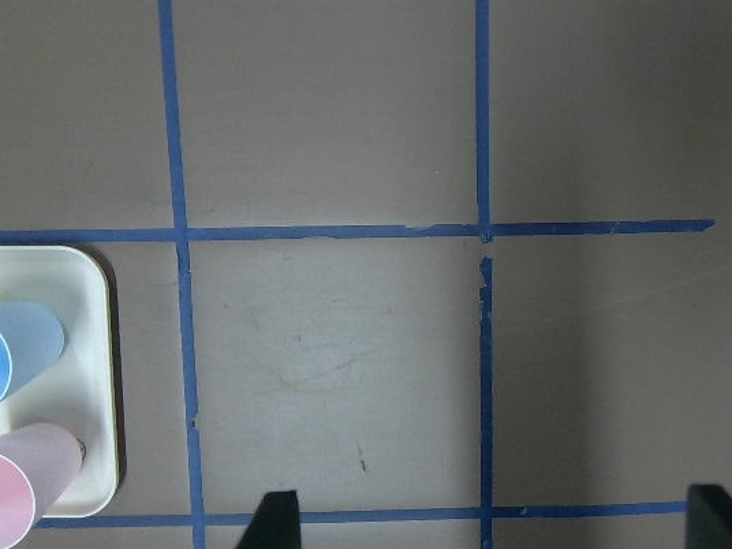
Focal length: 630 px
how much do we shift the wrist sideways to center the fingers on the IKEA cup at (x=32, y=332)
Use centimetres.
It's 31.3 cm to the left.
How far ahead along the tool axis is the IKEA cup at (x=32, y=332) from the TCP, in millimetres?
Roughly 298 mm.
